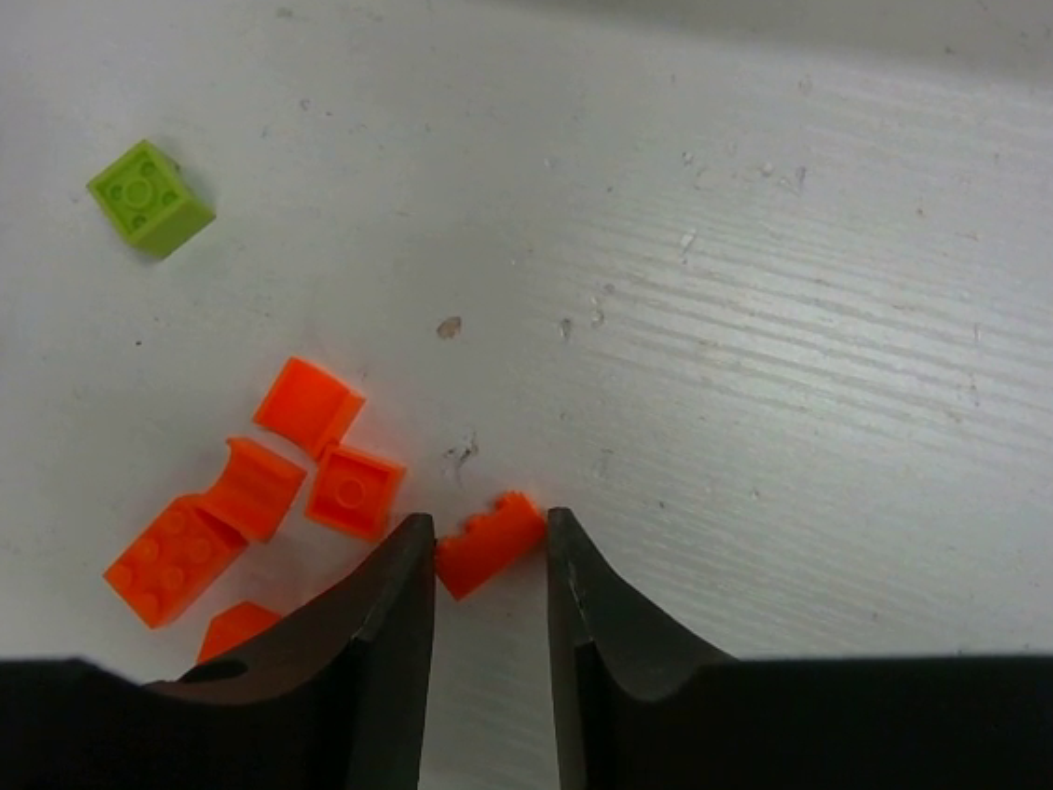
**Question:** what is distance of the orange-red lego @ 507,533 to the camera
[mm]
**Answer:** That's 148 mm.

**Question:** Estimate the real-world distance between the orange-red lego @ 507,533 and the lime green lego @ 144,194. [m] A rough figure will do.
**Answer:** They're about 0.10 m apart.

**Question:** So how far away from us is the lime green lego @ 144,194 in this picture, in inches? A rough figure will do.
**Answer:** The depth is 6 in.

